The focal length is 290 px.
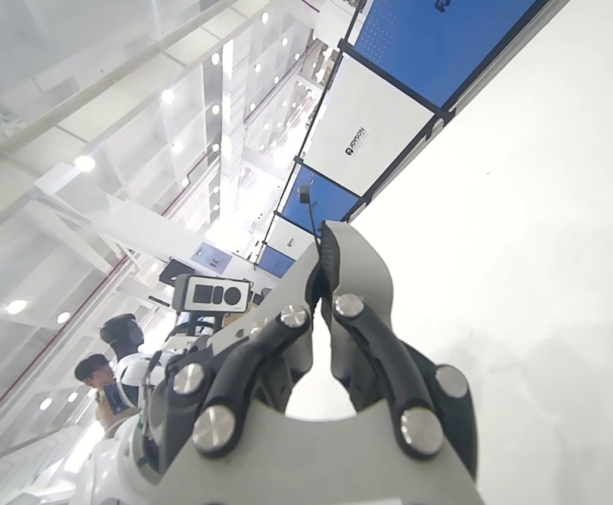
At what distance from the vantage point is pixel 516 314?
0.537 feet

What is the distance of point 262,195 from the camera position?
807.3 centimetres

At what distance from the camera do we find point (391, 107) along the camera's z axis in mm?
2340

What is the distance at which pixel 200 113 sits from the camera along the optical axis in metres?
7.650

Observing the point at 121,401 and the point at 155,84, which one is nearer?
the point at 121,401

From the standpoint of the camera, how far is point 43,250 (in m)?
6.375

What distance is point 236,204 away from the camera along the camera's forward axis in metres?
8.189

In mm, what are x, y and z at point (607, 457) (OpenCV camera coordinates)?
(119, 81, 97)

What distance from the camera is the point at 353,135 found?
2.718 metres

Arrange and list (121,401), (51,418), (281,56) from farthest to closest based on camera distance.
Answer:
1. (281,56)
2. (51,418)
3. (121,401)

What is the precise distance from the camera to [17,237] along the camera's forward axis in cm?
577.3

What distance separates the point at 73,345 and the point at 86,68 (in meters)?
6.120

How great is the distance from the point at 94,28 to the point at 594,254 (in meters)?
7.965

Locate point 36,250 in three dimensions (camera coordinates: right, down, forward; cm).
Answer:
(-578.4, -6.0, 625.2)

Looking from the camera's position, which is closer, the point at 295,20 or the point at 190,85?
the point at 190,85

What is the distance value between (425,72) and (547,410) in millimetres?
2578

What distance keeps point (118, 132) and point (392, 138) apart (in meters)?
6.320

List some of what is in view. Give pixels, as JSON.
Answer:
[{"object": "zip tie", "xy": [305, 195]}]
